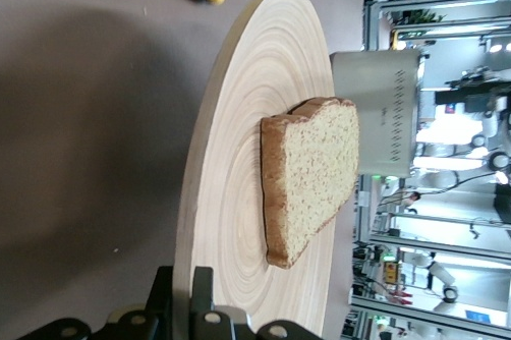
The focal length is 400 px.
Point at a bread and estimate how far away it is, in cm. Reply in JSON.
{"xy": [308, 146], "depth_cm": 29.8}
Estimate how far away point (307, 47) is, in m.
0.29
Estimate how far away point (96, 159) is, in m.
0.23
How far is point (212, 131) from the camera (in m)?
0.16
